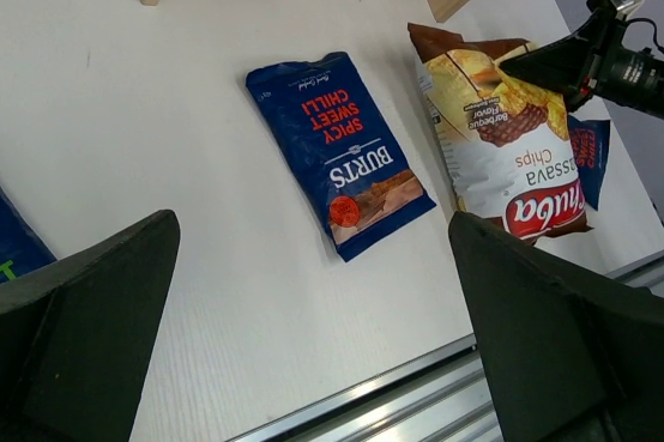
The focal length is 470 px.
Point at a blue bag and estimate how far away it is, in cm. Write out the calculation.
Pixel: (343, 155)
Edge pixels: (289, 62), (389, 233)
Apparent span = sqrt((389 - 289)^2 + (233 - 62)^2) = 198 px
Physical span: about 19.5 cm
Distance = focal length * physical span / apparent span = 470 * 19.5 / 198 = 46.3 cm
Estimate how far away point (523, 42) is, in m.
0.53
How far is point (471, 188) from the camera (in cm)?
48.0
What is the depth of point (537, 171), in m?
0.48
